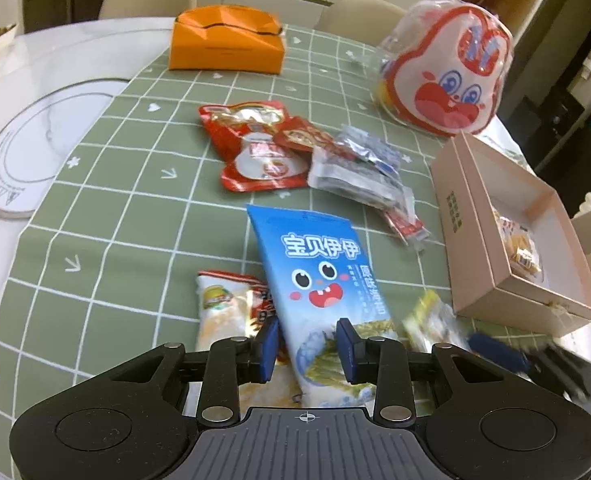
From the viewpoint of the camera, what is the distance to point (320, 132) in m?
0.292

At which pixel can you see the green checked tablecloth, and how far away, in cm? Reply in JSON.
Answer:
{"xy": [115, 244], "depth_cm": 18.9}

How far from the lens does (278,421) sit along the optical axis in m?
0.056

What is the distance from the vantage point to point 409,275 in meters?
0.238

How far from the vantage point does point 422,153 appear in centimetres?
35.5

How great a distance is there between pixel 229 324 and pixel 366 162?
191 millimetres

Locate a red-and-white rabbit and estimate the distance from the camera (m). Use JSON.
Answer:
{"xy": [450, 70], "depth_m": 0.304}

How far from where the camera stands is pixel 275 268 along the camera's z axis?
168 mm

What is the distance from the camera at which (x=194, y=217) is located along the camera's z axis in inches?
8.61

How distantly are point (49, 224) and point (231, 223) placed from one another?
15.3cm

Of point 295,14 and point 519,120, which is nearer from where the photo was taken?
point 295,14

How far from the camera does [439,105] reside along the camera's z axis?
0.347m

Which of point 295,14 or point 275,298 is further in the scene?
point 295,14

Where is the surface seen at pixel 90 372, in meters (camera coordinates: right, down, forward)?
(-0.126, 0.078, 0.139)

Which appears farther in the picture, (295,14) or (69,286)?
(295,14)

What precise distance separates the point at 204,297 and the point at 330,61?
45.9 cm

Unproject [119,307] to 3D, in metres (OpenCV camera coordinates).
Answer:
(-0.113, 0.042, 0.167)

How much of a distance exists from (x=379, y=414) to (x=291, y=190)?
0.714ft

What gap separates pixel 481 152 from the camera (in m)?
0.299
